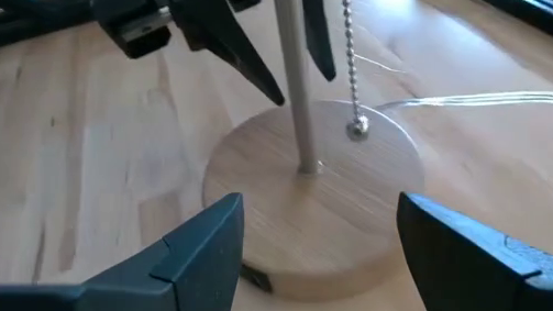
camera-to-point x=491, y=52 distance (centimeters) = 32.9
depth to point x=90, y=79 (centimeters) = 40.0
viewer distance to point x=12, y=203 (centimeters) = 28.8
